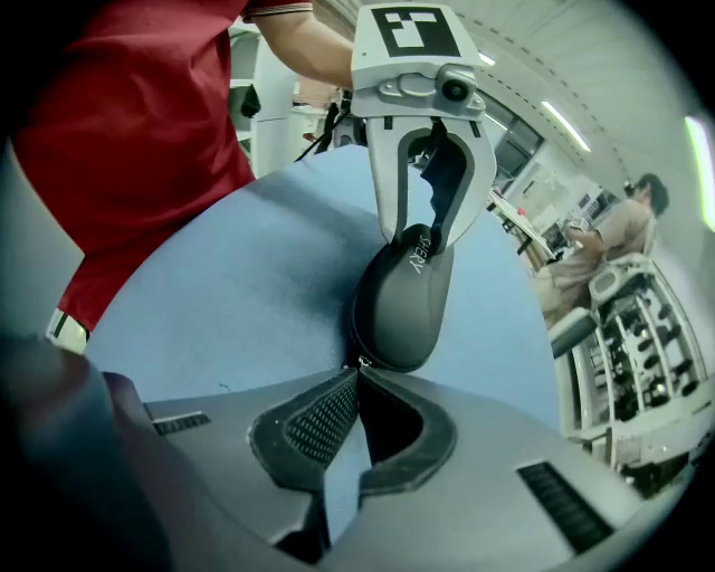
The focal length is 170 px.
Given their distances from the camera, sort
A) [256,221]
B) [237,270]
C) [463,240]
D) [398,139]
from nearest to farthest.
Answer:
[398,139], [237,270], [256,221], [463,240]

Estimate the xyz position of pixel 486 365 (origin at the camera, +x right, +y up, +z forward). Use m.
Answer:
(0.144, -0.094, 0.154)

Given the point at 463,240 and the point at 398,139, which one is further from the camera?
the point at 463,240

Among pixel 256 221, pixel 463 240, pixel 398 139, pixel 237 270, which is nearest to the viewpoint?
pixel 398 139

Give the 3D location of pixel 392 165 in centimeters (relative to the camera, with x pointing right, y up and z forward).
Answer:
(2.3, 8.3, 10.4)

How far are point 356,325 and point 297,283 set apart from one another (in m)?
0.075

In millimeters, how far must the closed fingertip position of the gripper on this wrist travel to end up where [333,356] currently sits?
22

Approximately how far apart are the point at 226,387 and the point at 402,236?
0.581ft

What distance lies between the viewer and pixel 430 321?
104 mm

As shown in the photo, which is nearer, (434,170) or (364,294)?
(364,294)

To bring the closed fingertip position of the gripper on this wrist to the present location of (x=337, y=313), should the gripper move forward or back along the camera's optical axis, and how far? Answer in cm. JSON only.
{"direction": "forward", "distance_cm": 3.8}

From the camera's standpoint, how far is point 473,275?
0.796ft

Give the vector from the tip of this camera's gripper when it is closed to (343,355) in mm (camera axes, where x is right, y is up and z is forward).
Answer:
(-6, -4, 20)

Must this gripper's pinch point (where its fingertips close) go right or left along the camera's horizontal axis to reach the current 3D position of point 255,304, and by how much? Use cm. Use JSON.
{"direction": "left", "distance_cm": 8.0}

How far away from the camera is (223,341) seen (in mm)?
103

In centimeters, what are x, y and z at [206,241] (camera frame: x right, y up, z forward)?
(-16.6, 4.5, 14.2)

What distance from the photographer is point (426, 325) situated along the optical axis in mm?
103

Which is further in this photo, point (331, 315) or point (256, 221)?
point (256, 221)

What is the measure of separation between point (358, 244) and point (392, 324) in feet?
0.415

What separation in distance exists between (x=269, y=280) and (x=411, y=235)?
13.3 centimetres

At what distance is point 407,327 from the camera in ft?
0.330

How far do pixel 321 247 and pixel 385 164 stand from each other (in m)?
0.108

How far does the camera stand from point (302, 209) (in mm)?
210

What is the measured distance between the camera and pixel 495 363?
0.159 m

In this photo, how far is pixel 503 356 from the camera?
6.61 inches

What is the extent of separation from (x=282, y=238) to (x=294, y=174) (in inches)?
6.71

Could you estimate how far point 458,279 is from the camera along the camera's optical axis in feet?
0.731
